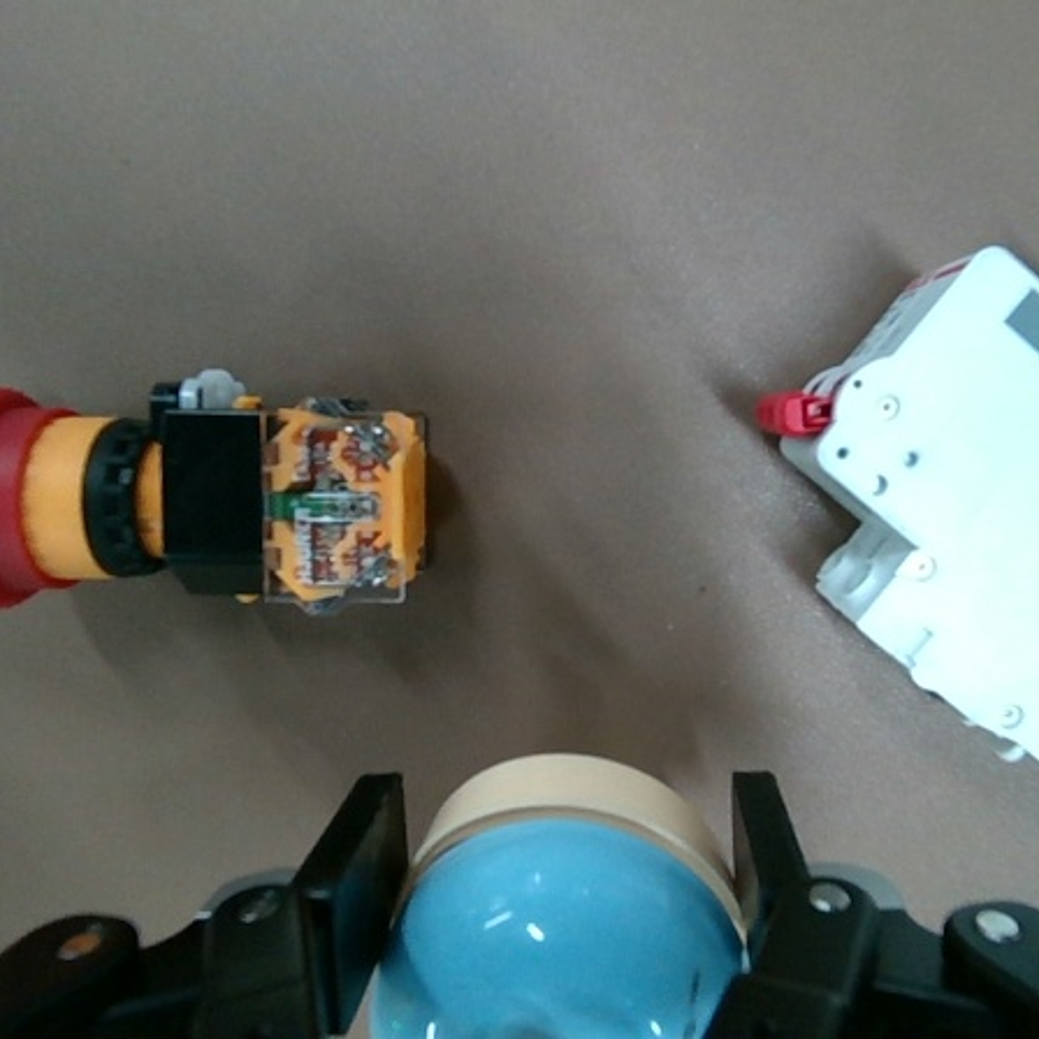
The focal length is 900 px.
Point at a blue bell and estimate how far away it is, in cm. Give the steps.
Pixel: (555, 912)
Edge pixels: (407, 896), (736, 896)
Apparent span = 736 - 407 = 329 px
Actual span ~ 5.0 cm
Distance from the camera = focal length * actual span / apparent span = 900 * 5.0 / 329 = 13.7 cm
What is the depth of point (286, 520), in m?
0.149
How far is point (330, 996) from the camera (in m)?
0.116
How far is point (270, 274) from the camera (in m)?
0.173
